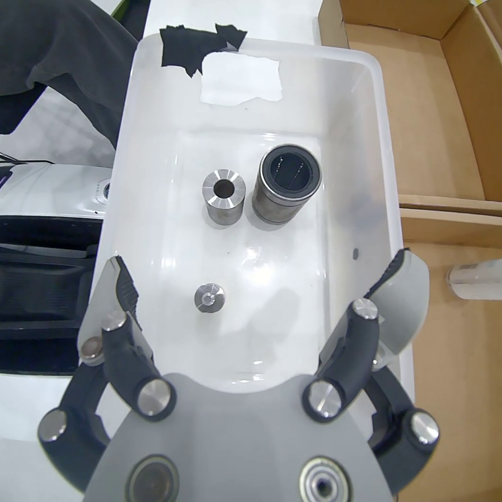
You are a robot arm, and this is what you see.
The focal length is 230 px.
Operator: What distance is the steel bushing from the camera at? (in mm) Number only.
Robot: 203
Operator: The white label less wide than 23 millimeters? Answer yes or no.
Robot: No.
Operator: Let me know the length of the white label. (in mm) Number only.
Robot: 72
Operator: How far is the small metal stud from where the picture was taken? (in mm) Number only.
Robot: 205
